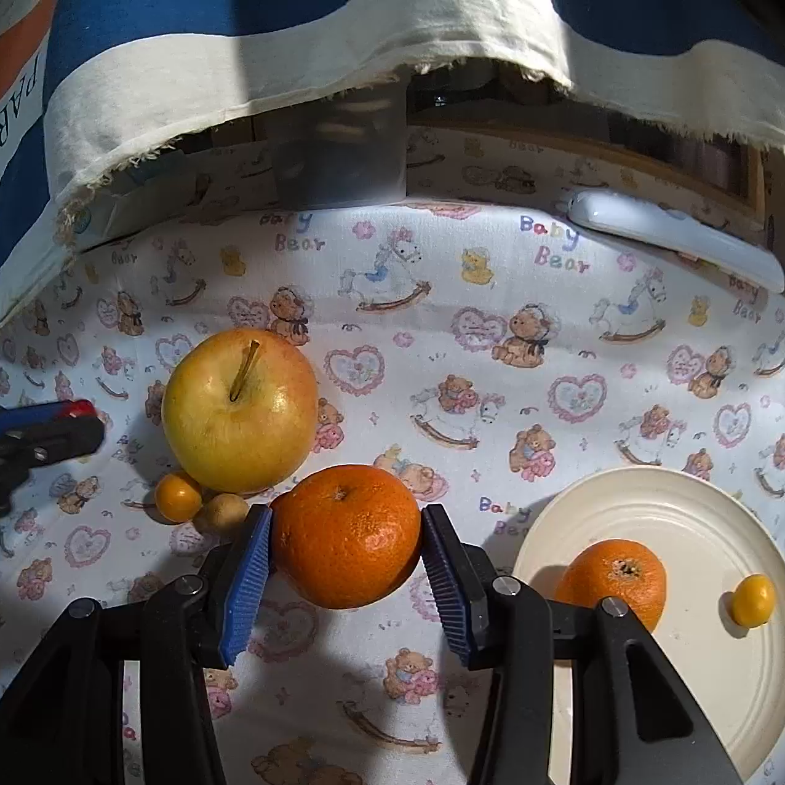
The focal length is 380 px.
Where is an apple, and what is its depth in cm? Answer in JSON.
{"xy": [239, 403], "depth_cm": 17.4}
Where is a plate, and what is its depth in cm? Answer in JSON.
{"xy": [622, 506], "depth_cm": 16.3}
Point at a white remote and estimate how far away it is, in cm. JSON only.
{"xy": [598, 209], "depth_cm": 12.7}
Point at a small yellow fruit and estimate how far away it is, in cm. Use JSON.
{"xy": [178, 493], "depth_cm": 18.4}
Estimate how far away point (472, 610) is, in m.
0.069
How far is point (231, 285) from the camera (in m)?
0.205
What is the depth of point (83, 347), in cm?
26.4
